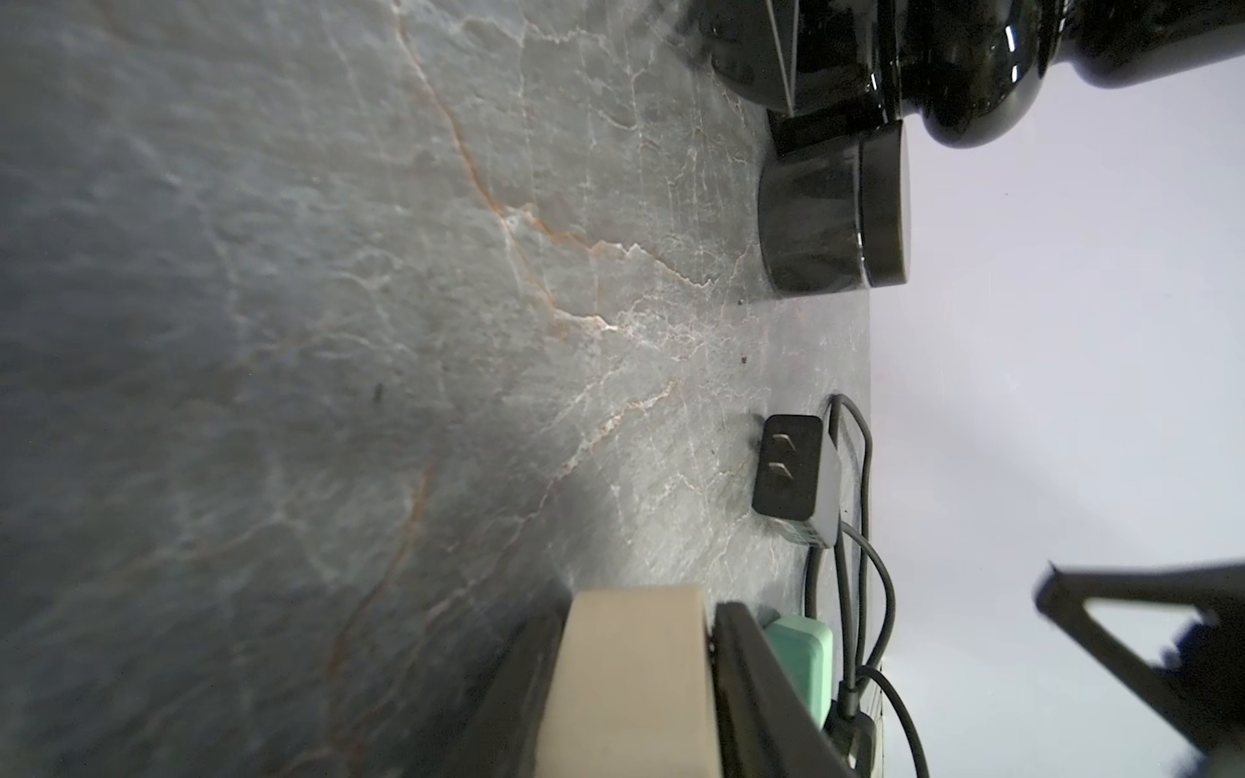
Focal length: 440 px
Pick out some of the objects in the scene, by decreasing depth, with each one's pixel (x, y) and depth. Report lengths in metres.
1. black cable: [814, 557], 0.276 m
2. black power adapter: [797, 483], 0.192 m

